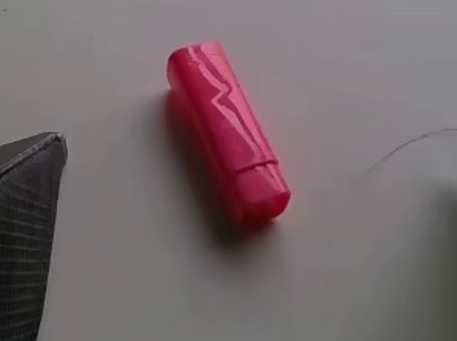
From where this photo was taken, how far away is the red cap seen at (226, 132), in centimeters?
10 centimeters

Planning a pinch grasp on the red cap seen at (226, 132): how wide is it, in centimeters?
1 centimeter

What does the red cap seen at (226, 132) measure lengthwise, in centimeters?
3 centimeters

